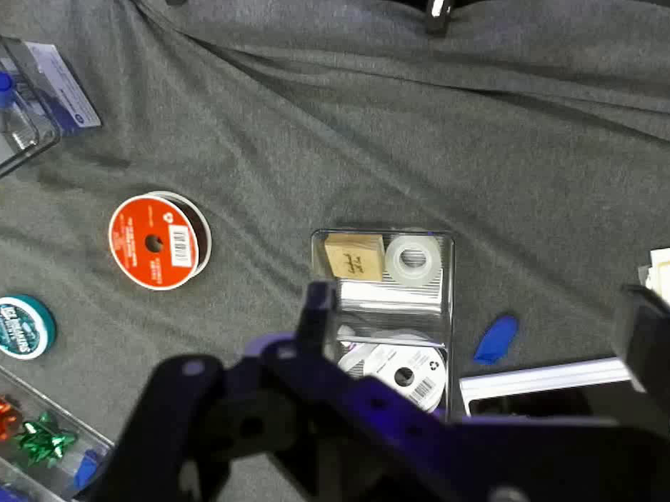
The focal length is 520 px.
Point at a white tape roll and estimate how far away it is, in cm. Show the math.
Position in the image: (412, 275)
Endpoints: (386, 261), (441, 261)
Apparent span = 441 - 386 = 55 px
Actual span: about 5.3 cm
Depth = focal length * actual span / apparent span = 520 * 5.3 / 55 = 50.1 cm
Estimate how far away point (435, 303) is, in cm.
52.7
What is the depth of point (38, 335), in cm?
60.5
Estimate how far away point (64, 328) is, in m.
0.618
